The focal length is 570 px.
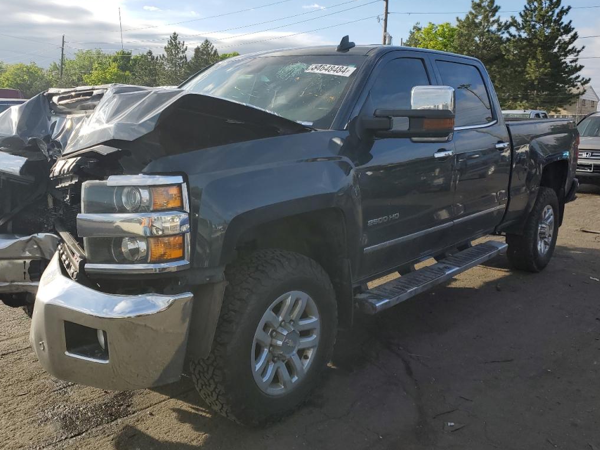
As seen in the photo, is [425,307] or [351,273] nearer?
[351,273]

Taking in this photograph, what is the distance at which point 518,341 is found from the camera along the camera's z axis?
4.28 meters

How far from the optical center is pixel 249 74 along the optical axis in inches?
159

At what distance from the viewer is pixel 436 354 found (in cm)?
398

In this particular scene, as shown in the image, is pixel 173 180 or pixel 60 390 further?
pixel 60 390

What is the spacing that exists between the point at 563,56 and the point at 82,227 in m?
52.1

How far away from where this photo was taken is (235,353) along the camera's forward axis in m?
2.61

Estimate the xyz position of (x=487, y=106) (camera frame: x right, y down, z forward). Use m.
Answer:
(1.66, -1.06, 5.11)

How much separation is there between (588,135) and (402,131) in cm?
1201

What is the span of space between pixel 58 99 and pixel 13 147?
62 cm

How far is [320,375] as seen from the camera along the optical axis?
10.3ft

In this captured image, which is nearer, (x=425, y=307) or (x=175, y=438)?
(x=175, y=438)

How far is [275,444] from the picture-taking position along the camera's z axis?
2.82 meters

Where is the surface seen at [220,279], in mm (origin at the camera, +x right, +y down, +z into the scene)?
(-358, 245, 2543)

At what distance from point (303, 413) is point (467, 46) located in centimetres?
5248

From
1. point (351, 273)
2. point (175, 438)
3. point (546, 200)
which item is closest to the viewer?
point (175, 438)

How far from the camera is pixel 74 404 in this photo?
308 centimetres

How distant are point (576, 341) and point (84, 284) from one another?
358cm

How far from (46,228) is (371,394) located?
6.88ft

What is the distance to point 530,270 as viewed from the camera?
6.03 m

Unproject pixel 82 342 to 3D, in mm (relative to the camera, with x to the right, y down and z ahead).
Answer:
(-924, 502, 2394)

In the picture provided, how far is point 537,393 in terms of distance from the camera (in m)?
3.49

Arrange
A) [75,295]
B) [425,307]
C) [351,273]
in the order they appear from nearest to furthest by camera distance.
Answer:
[75,295], [351,273], [425,307]
